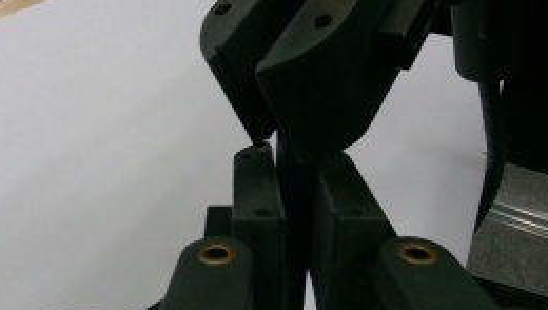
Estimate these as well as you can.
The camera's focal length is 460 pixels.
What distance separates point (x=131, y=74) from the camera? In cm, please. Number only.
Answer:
39.8
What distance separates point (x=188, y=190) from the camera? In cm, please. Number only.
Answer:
28.6
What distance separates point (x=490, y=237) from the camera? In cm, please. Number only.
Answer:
109.0
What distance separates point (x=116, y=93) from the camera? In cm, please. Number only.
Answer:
37.3
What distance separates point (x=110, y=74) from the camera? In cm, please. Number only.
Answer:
39.8
